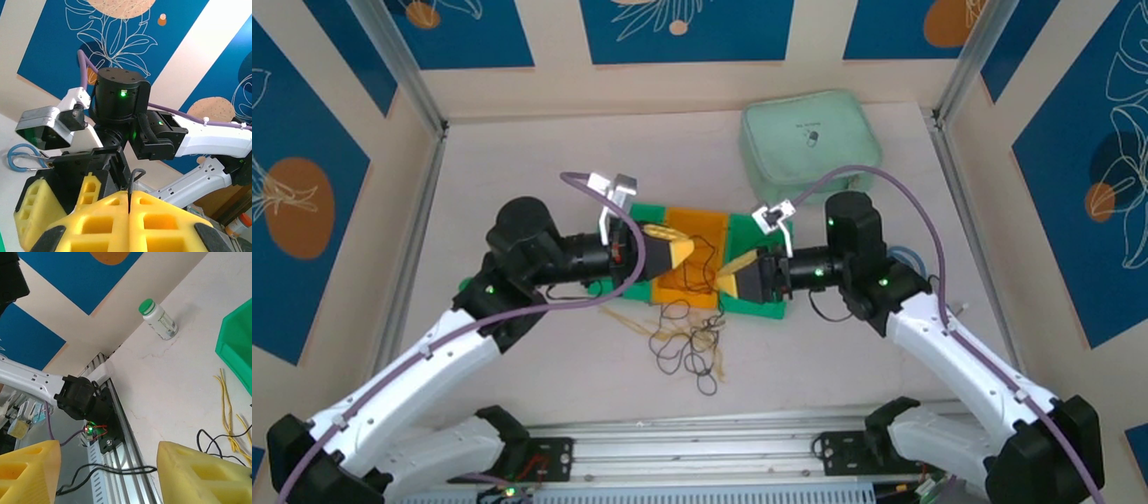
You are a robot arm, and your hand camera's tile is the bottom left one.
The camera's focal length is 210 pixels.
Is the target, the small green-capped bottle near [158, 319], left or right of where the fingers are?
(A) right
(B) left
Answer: (A)
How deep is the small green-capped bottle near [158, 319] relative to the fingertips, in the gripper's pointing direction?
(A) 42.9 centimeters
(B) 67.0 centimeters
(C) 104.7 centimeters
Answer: (A)
